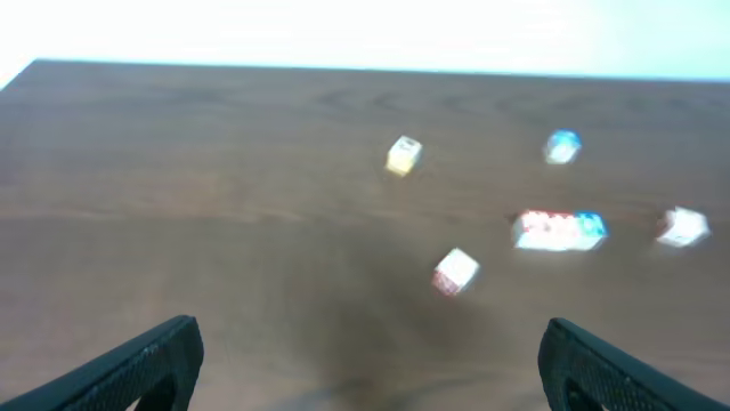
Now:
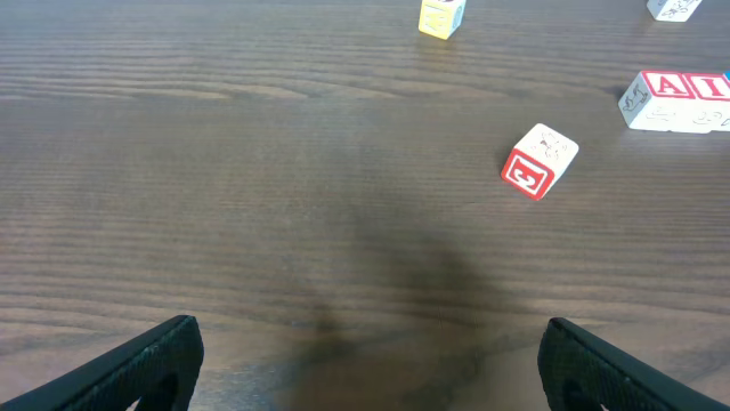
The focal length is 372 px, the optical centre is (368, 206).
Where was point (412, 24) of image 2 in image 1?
[383, 161]
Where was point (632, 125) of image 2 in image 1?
[517, 244]
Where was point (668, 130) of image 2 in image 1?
[540, 248]
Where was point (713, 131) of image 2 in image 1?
[568, 250]
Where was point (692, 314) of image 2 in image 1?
[533, 371]
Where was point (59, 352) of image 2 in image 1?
hidden
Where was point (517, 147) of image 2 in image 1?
[438, 268]
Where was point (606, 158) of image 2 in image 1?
[499, 267]
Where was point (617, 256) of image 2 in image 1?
[496, 334]
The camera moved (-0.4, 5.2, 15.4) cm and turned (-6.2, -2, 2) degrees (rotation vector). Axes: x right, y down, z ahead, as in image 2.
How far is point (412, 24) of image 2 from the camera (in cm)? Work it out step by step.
In image 1: (383, 161)
Lens distortion: small
Without the rotation = (383, 161) rotated by (6.2, 2, -2) degrees = (394, 119)
Shift in y = 119 - 24 = 95 px
Pixels from centre = 119 - 206 = -87 px
Depth = (focal length * move down - pixels from centre * move ahead) / shift = (372 * 5.2 - (-87) * 15.4) / 95 = (1934.4 - (-1339.8)) / 95 = 3274.2 / 95 = 34.5 cm
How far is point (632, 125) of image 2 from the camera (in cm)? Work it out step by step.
In image 1: (517, 244)
Lens distortion: small
Without the rotation = (517, 244) rotated by (6.2, 2, -2) degrees = (532, 198)
Shift in x = 532 - 632 = -100 px
Pixels from centre = 532 - 368 = 164 px
Depth = (focal length * move right - pixels from centre * move ahead) / shift = (372 * (-0.4) - 164 * 15.4) / (-100) = (-148.8 - 2525.6) / (-100) = -2674.4 / (-100) = 26.7 cm
